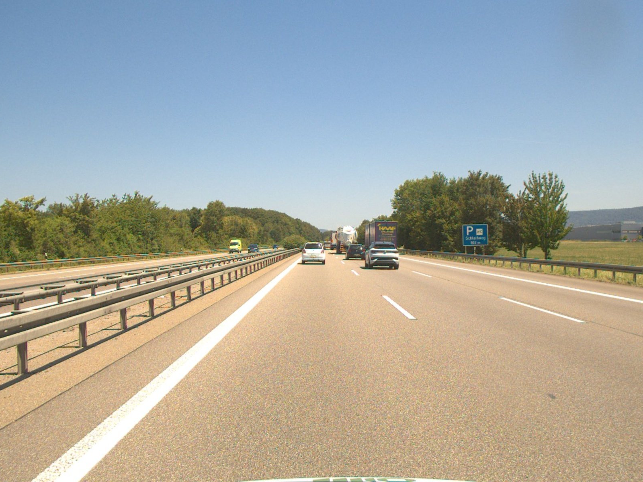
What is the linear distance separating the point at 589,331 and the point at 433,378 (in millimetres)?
5644

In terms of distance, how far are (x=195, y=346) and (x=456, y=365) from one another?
3.78 metres

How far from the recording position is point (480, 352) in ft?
30.5

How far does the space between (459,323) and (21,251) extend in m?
57.1

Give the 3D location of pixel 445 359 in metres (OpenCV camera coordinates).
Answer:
(1.66, 1.51, 8.63)

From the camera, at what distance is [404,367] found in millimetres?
8100

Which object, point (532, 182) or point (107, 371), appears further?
point (532, 182)

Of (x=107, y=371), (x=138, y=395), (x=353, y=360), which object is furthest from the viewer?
(x=353, y=360)

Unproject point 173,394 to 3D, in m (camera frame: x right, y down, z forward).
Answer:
(-1.51, 1.48, 6.61)

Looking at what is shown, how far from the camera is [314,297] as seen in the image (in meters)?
18.5

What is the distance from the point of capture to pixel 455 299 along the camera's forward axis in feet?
60.1

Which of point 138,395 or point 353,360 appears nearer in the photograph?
point 138,395

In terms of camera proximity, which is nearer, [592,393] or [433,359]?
[592,393]

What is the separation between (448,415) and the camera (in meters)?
5.89

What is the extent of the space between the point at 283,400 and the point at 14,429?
7.78 feet

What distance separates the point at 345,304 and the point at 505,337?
6123 millimetres

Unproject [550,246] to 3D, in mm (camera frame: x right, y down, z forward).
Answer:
(19622, 398, 55373)

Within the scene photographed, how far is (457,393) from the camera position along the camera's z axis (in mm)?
6710

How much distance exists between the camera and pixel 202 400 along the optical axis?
631cm

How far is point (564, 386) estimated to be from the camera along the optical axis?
7.18 metres

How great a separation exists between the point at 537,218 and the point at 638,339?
4564cm

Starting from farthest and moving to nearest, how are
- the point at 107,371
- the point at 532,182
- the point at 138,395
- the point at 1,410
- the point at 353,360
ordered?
the point at 532,182 > the point at 353,360 > the point at 107,371 > the point at 138,395 > the point at 1,410

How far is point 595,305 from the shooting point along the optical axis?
17.3m
